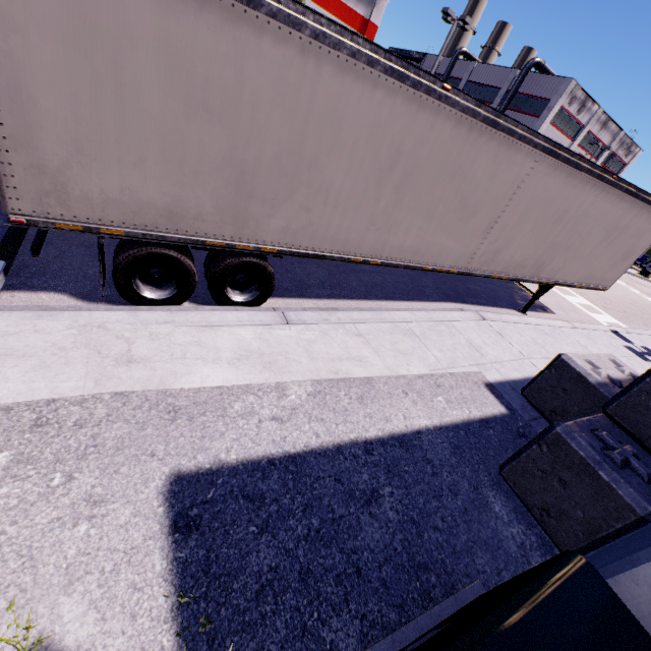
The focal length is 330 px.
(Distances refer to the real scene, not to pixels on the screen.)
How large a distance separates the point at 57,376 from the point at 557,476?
16.0 ft

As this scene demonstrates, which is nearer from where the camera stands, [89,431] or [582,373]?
[89,431]

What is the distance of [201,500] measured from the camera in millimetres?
2508

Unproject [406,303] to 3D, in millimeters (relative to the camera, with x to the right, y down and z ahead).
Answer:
(1913, -517, 7699)

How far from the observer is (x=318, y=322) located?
18.1 feet

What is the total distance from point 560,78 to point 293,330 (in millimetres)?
52366

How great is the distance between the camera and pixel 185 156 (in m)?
3.81

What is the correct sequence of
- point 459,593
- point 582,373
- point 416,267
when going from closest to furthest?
point 459,593, point 582,373, point 416,267

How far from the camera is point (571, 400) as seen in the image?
4902 mm

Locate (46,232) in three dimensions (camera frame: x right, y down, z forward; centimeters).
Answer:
(-376, -125, 438)

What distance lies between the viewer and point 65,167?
346cm

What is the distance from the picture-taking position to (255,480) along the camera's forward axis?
279cm

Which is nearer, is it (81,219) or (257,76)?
(257,76)

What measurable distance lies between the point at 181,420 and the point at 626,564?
3.39m

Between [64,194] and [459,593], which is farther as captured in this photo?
[64,194]

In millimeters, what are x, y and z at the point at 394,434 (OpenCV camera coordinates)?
(811, 1291, 3844)

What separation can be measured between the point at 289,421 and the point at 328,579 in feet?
4.52

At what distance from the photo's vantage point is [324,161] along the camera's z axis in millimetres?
4488

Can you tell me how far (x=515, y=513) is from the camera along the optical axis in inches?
143

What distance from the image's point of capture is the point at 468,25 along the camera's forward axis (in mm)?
21781

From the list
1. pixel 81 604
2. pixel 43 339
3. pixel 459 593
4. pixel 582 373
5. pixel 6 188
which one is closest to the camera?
pixel 81 604

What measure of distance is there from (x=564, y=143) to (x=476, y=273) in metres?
51.1

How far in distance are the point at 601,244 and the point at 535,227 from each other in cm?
336
